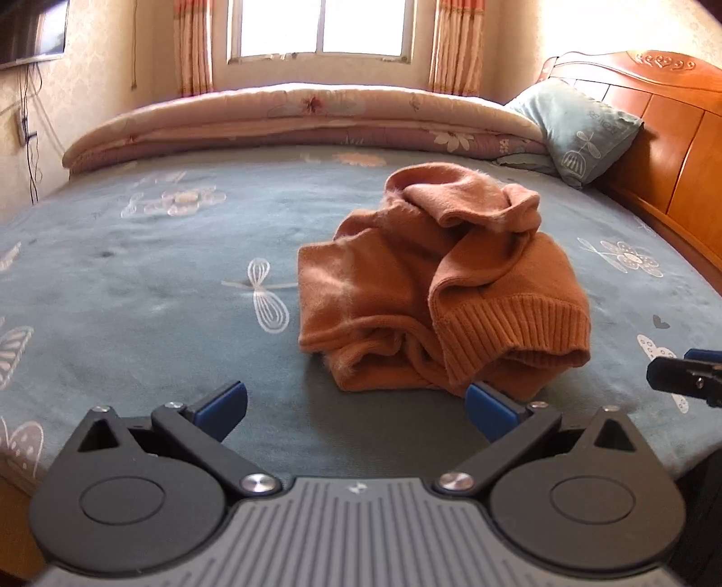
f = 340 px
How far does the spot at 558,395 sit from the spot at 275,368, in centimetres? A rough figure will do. 27
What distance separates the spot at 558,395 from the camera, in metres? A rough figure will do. 0.27
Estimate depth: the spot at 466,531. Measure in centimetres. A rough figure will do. 5
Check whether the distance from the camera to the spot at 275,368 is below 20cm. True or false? false
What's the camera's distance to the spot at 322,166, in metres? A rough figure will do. 0.79
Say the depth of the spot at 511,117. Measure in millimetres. 868
